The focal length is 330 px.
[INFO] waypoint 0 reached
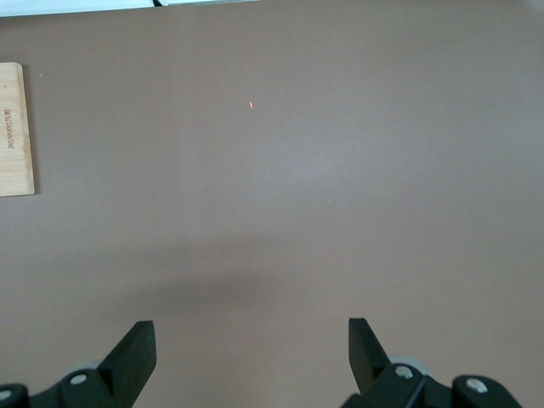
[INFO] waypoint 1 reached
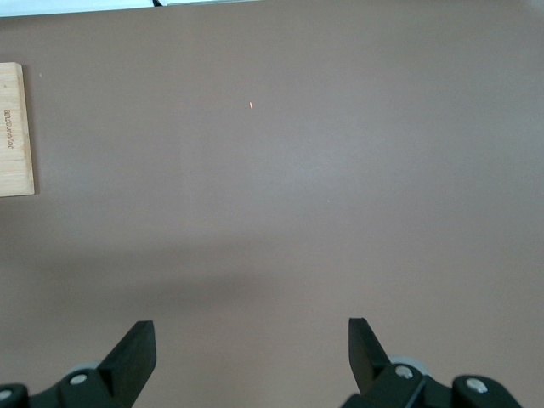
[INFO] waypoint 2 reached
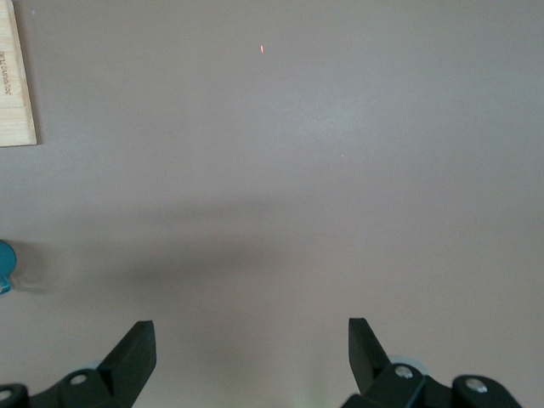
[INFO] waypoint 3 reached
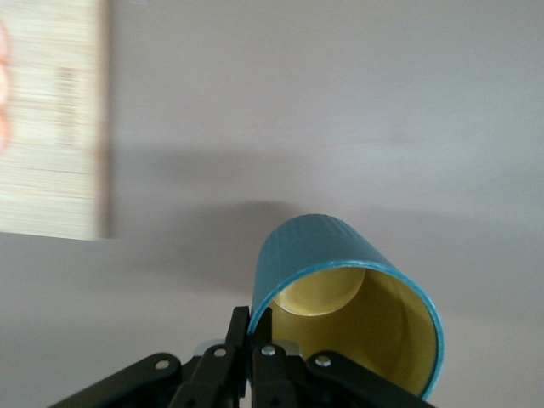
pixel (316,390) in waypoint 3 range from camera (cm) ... 10.6
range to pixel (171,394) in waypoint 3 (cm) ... 10.6
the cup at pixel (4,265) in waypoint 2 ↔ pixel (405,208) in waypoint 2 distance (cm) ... 73.7
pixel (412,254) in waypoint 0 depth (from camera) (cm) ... 62.2
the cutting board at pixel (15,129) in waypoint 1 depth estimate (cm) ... 58.9
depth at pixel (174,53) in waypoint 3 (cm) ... 29.4
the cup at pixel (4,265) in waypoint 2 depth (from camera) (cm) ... 59.5
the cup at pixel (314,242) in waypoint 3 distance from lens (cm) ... 15.7
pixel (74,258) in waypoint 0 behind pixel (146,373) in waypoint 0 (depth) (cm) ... 47.4
